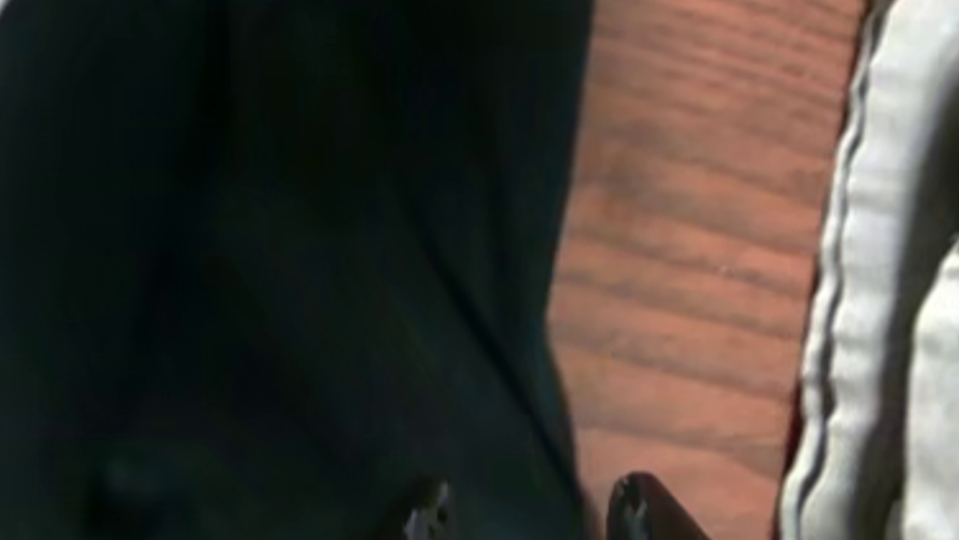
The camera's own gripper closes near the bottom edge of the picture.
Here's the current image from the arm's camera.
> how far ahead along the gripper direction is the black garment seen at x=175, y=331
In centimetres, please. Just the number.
4.3
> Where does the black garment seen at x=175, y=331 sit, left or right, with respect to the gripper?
left
